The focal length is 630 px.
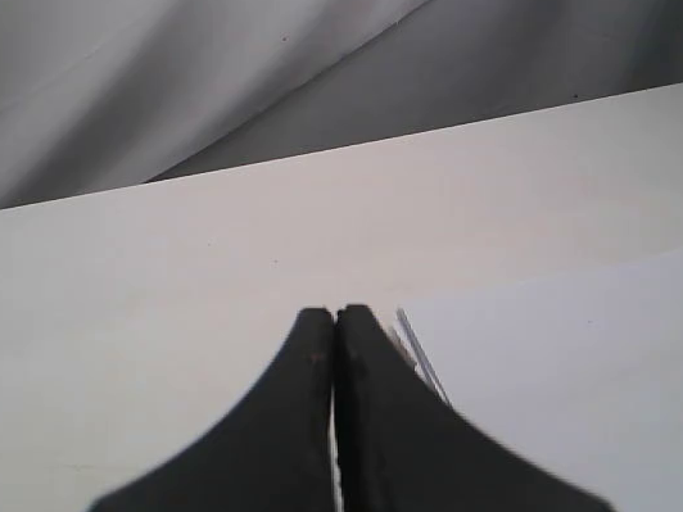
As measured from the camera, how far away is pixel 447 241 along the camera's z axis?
1.733 ft

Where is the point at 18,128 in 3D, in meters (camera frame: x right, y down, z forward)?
(-0.460, -0.181, 0.889)

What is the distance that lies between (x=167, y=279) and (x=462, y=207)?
26.7 centimetres

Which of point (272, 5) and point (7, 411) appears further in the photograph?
point (272, 5)

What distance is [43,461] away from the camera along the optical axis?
362 mm

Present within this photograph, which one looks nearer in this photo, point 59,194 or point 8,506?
point 8,506

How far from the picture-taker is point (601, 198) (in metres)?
0.57

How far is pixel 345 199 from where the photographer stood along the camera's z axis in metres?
0.61

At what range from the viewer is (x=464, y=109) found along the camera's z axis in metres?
1.13

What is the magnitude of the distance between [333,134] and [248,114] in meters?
0.15

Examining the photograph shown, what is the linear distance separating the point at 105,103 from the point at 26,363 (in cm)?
57.4

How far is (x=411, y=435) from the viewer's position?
7.5 cm

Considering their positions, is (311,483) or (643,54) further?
(643,54)

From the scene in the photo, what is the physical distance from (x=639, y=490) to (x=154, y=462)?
9.75 inches

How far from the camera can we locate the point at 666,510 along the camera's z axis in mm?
309

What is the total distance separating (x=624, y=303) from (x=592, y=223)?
114 millimetres

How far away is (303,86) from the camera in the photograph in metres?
1.00

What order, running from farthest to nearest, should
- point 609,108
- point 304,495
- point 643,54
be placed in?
point 643,54
point 609,108
point 304,495

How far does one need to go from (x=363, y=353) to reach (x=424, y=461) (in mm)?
30

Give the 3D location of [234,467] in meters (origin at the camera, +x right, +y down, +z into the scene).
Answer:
(-0.011, 0.021, 0.066)

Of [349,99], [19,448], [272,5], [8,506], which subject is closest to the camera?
[8,506]

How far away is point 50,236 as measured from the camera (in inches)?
23.16

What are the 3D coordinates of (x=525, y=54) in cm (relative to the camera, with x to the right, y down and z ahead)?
(32.7, -35.8, 111.2)
